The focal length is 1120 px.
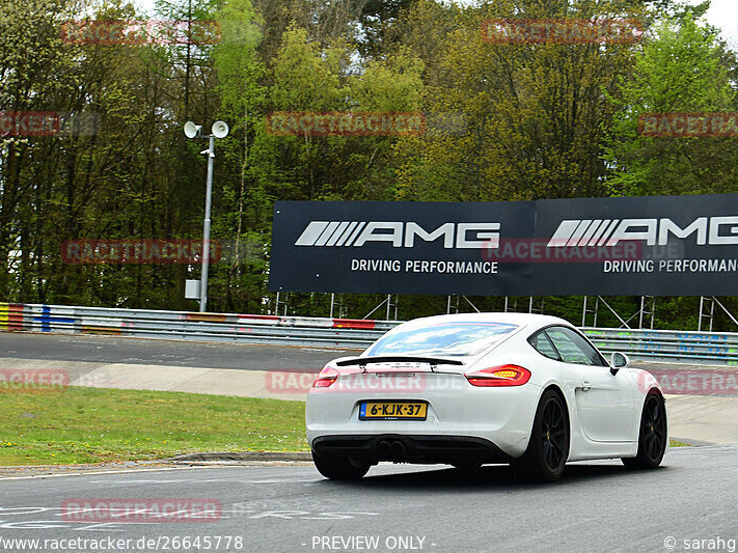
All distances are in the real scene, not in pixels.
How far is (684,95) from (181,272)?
2248 cm

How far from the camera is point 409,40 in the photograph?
56126 millimetres

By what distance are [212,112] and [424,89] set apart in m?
9.60

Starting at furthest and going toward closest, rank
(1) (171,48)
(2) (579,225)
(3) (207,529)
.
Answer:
1. (1) (171,48)
2. (2) (579,225)
3. (3) (207,529)

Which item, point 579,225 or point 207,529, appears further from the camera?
point 579,225

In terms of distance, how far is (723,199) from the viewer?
31161 mm

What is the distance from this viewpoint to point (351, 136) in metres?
50.2

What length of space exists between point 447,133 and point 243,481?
3780cm

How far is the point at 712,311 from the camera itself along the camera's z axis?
3238 centimetres

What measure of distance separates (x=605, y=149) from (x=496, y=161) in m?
4.41

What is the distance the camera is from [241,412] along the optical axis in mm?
18811

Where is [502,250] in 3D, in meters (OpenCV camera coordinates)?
(4.15, -0.80, 34.60)

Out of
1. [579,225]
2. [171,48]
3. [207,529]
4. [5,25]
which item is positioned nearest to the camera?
[207,529]

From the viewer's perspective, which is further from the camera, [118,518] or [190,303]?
[190,303]

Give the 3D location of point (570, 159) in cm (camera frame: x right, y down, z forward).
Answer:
(801, -467, 4441)

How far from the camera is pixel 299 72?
4931 centimetres

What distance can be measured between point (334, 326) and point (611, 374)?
2532 cm

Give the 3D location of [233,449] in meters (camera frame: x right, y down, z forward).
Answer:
(-1.65, 2.11, 13.57)

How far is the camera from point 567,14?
4460 centimetres

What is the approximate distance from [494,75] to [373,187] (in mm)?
7689

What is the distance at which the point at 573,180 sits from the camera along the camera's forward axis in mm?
44066

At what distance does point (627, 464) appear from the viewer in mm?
10595

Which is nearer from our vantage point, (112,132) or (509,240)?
(509,240)
